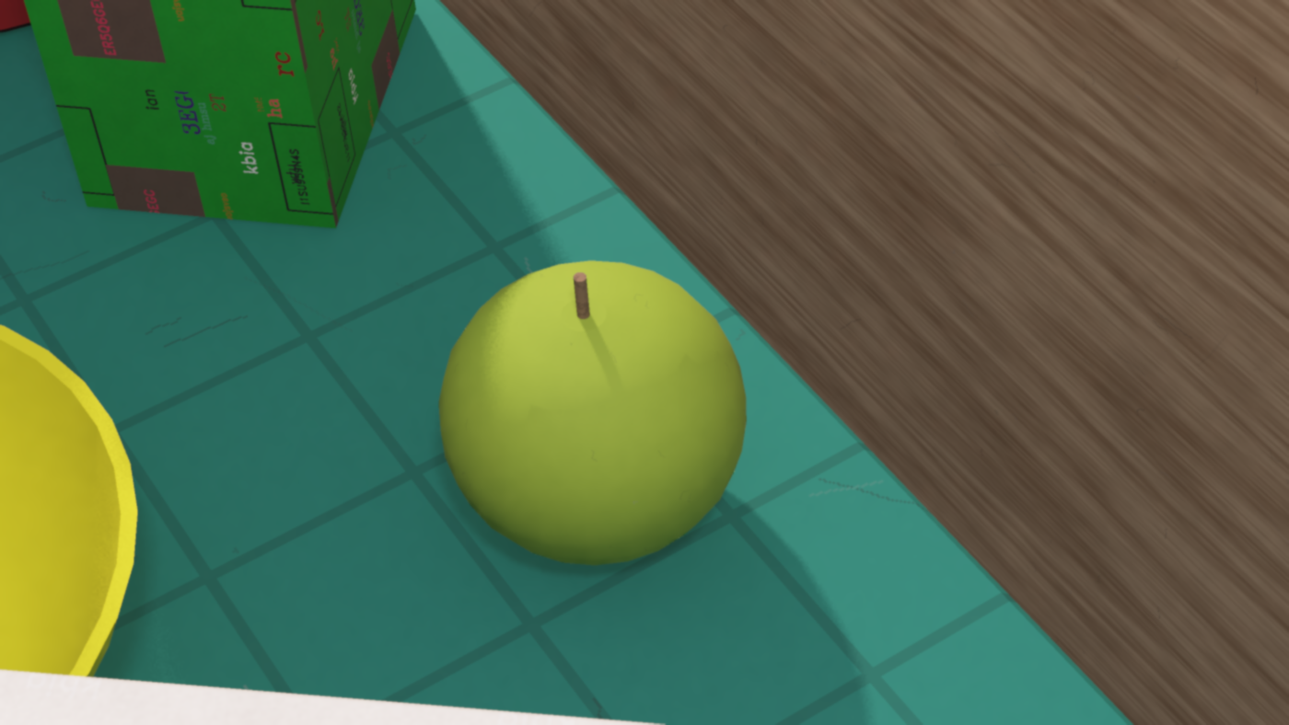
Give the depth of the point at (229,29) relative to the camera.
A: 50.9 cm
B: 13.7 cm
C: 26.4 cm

A

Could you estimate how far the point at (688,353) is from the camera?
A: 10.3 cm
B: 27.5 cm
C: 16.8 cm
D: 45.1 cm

D

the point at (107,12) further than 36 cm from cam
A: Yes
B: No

A

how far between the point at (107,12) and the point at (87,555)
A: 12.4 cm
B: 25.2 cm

A

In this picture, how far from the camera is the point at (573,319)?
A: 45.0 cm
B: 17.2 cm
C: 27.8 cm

A

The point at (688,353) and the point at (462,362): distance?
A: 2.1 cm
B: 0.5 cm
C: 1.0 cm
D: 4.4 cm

D

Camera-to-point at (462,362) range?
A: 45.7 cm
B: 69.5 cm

A

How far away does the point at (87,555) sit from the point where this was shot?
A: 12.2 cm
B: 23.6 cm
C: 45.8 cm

C

